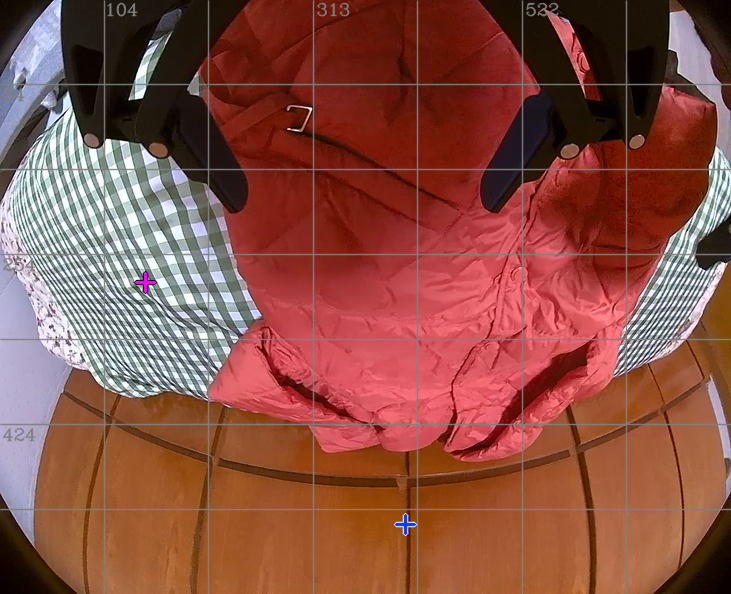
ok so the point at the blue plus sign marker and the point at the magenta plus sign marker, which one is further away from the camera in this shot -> point at the blue plus sign marker
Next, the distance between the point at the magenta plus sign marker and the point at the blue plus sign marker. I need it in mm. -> 569
